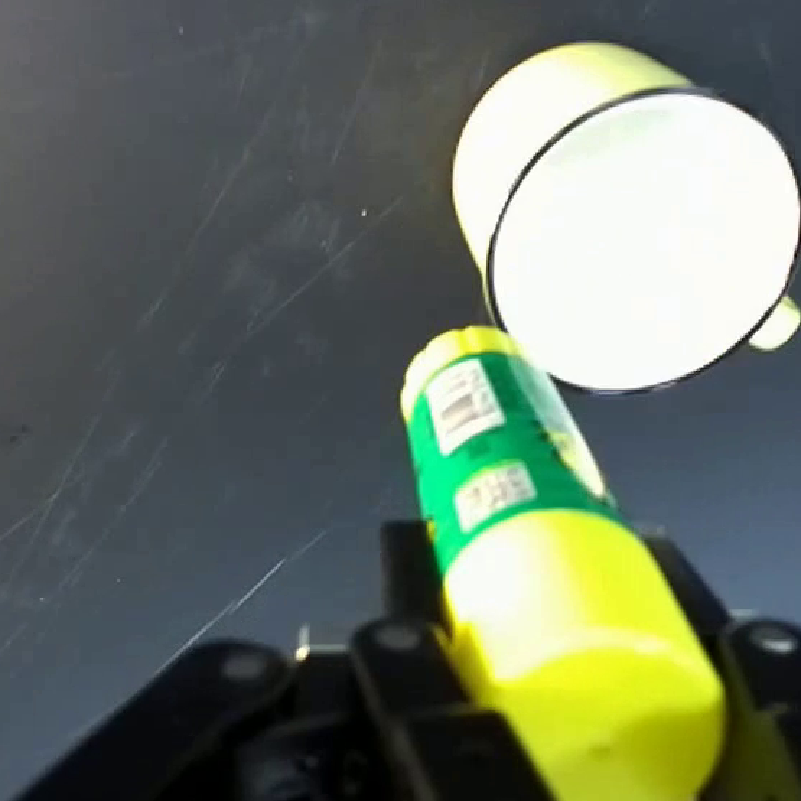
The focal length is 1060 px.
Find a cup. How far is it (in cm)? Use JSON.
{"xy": [625, 179], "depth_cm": 29.8}
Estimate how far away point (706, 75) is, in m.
0.37
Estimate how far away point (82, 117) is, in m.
0.36
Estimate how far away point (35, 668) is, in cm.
50.0
